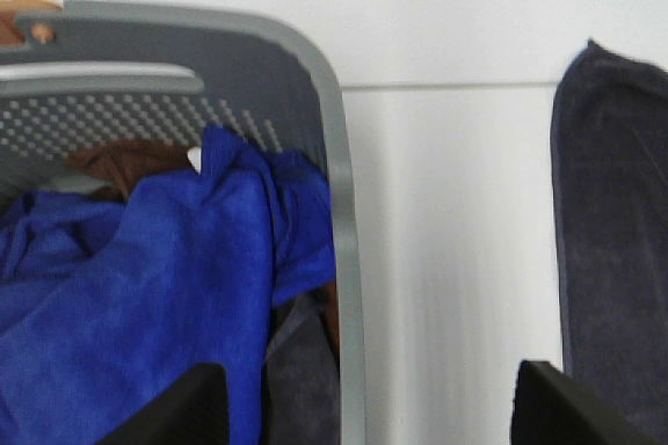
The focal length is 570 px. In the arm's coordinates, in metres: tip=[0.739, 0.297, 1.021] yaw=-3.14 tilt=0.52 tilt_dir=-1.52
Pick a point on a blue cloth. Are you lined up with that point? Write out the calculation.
Blue cloth: pixel (140, 301)
Where the gripper would land: (370, 371)
Gap right in the image: about -0.125 m
Gap up in the image: about 0.032 m
Image right, in the arm's axes = (cos(yaw), sin(yaw)) = (cos(-3.14), sin(-3.14)) = (-1.000, -0.002)
Image up, in the arm's axes = (-sin(yaw), cos(yaw)) = (0.002, -1.000)
Move = gap right * image right + gap up * image up = -0.125 * (-1.000, -0.002) + 0.032 * (0.002, -1.000) = (0.125, -0.032) m
New position = tip + move = (0.739, 0.297) + (0.125, -0.032) = (0.864, 0.265) m
Distance to move = sqrt(0.125^2 + (-0.032)^2) = 0.129 m
Lined up (within 0.02 m)? 0.129 >= 0.02, so no
